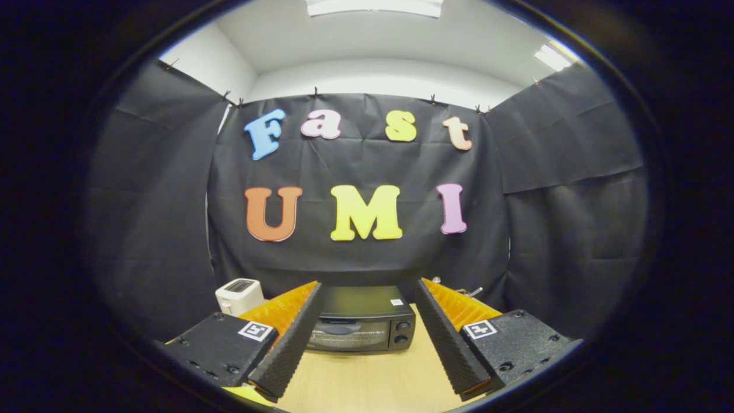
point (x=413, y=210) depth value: 95.2cm
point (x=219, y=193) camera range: 81.8cm
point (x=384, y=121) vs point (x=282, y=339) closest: point (x=282, y=339)
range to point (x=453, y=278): 87.9cm
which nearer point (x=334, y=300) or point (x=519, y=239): point (x=334, y=300)
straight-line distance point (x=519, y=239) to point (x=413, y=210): 71.2cm
